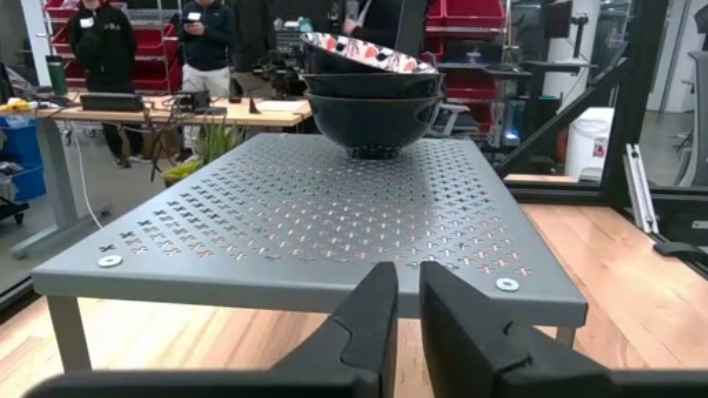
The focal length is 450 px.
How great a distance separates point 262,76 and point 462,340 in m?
2.909

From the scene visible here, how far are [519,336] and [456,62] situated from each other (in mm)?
4982

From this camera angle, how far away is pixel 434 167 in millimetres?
359

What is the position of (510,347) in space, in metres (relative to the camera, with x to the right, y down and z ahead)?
(0.023, 0.022, 0.064)

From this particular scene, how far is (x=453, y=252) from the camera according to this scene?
8.28 inches

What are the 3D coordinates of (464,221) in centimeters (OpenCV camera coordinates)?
(6.3, 1.2, 24.9)

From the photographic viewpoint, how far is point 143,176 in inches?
145.19

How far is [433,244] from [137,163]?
4.277 m

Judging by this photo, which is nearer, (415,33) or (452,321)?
(452,321)

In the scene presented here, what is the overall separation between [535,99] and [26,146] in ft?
13.637

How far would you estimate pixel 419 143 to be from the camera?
0.446 m

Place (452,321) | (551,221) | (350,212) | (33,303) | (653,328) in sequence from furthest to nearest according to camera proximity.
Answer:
1. (551,221)
2. (33,303)
3. (653,328)
4. (350,212)
5. (452,321)

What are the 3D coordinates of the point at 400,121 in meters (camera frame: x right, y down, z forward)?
(0.036, -0.059, 0.343)

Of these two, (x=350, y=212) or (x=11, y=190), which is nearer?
(x=350, y=212)

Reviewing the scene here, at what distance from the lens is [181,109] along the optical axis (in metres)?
2.129

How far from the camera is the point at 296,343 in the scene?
398 millimetres

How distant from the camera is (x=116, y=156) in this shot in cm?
374.1

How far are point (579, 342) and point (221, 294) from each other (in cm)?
33.9

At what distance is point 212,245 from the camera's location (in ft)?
0.704

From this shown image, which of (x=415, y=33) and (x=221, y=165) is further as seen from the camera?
(x=415, y=33)

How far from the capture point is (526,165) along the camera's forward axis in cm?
88.0

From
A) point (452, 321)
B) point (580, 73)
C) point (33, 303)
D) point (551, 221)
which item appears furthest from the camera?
point (580, 73)

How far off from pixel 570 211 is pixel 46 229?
121.19 inches
